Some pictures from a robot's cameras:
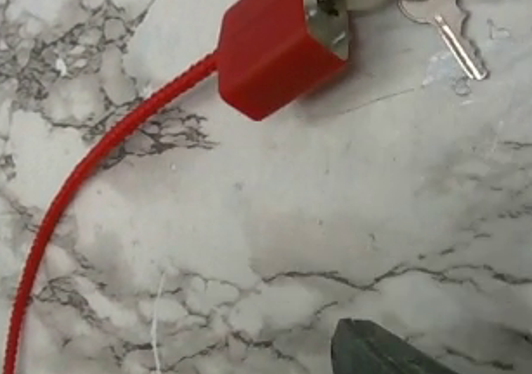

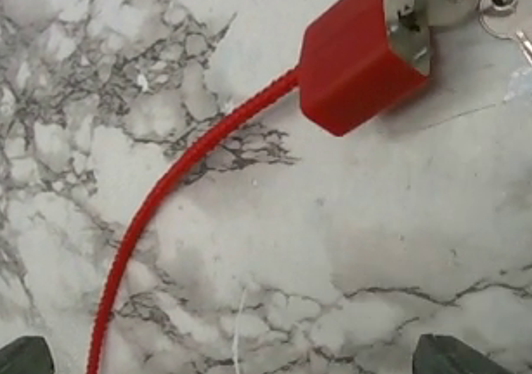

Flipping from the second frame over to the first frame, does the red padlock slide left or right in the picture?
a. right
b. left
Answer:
b.
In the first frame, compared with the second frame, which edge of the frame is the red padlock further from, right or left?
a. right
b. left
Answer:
a.
